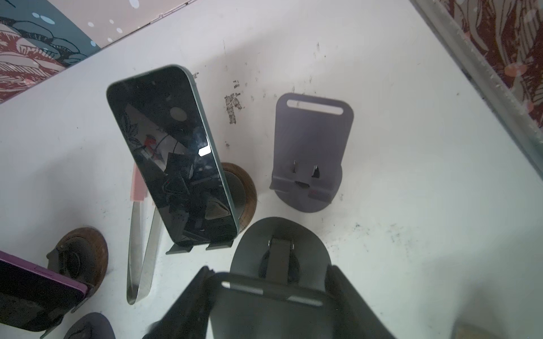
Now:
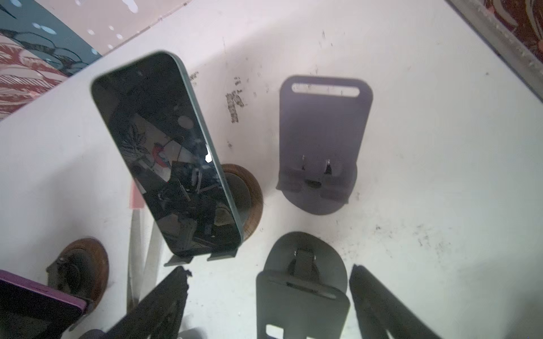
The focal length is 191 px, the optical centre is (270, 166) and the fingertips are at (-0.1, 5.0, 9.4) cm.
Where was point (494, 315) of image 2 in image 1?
[449, 300]
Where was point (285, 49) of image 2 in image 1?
[282, 56]
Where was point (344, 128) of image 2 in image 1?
[330, 140]
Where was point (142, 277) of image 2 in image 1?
[141, 265]
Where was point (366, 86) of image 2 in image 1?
[348, 107]
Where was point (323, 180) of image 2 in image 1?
[311, 183]
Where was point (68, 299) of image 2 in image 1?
[71, 283]
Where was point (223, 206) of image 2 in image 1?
[216, 200]
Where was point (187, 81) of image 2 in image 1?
[195, 92]
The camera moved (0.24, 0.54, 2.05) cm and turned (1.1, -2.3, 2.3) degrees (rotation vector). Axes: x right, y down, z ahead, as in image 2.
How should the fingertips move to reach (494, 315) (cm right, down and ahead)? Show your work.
Match in image 1: (449, 300)
Lens distortion: small
Corrected for the turn = (449, 300) rotated by (-1.1, 2.3, -2.3) degrees = (472, 303)
Parallax in x = 472 - 494 = -22 px
Pixels from centre = 472 - 270 = 202 px
Depth = (focal length × move right - pixels from centre × move ahead) / parallax = (191 × 0.24 - 202 × 2.05) / (-22) = (45.84 - 414.1) / (-22) = -368.26 / (-22) = 16.7 cm
Right of the camera ≈ 19.7 cm
Down from the camera ≈ 12.2 cm
Offset = (right, down, depth) - fingertips = (19.7, 12.2, 16.7) - (-0.1, 5.0, 9.4) = (19.8, 7.2, 7.3) cm
Between the fingers? no
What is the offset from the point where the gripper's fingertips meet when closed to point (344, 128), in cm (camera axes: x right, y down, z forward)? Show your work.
Match in image 1: (330, 140)
Lens distortion: small
Corrected for the turn = (330, 140) rotated by (-1.1, 2.3, -2.3) degrees = (337, 141)
Parallax in y = 141 - 128 = 13 px
Pixels from centre = 141 - 166 = -25 px
Depth = (focal length × move down - pixels from centre × move ahead) / parallax = (191 × 0.54 - (-25) × 2.05) / 13 = (103.14 - (-51.25)) / 13 = 154.39 / 13 = 11.9 cm
Right of the camera ≈ 4.6 cm
Down from the camera ≈ -2.2 cm
Offset = (right, down, depth) - fingertips = (4.6, -2.2, 11.9) - (-0.1, 5.0, 9.4) = (4.7, -7.2, 2.5) cm
Between the fingers? no
